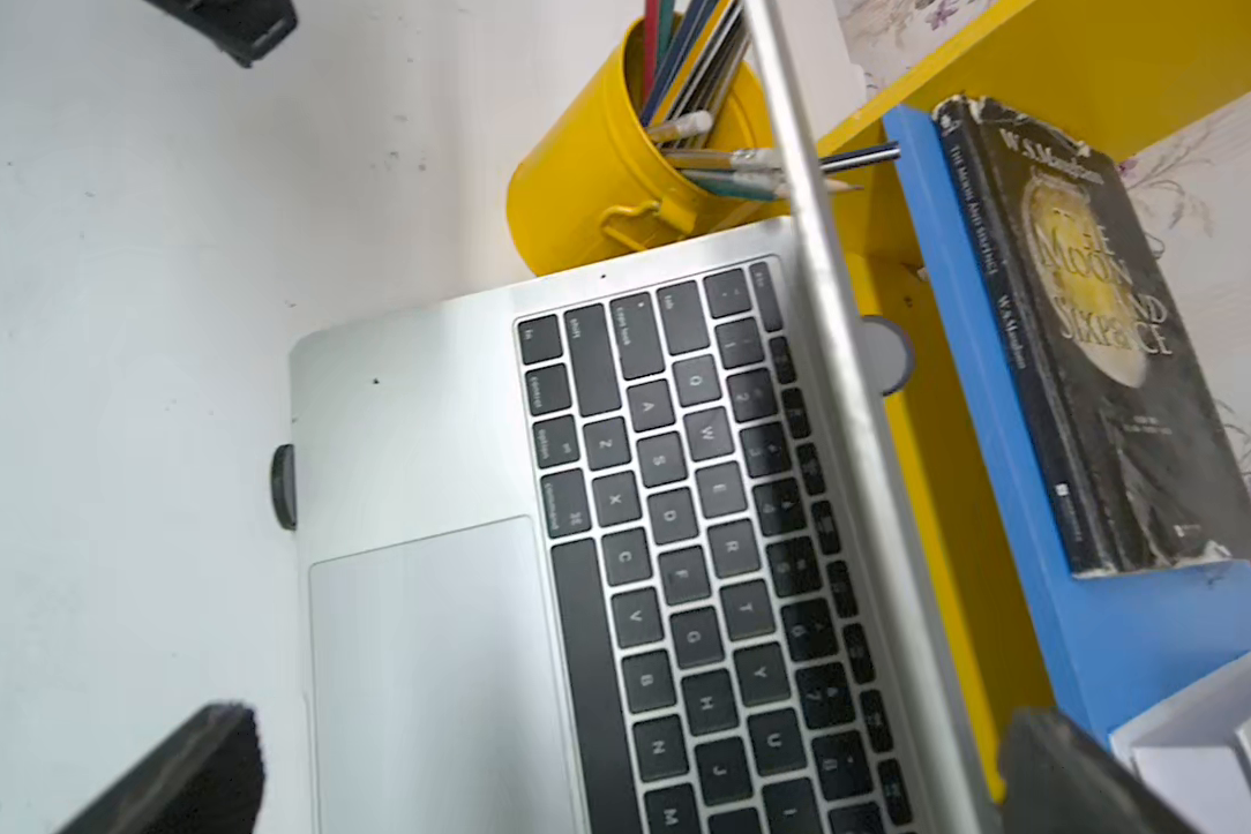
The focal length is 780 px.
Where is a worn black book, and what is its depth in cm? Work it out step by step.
Position in the image: (1117, 403)
Edge pixels: (1033, 119), (1171, 565)
Size in the image = √((1171 - 1033)² + (565 - 119)²) = 467 px
Physical size ≈ 21.6 cm
Distance = focal length · physical size / size in the image = 780 · 21.6 / 467 = 36.1 cm
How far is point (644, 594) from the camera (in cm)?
26.4
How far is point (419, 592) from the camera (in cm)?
27.2
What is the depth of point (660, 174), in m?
0.33
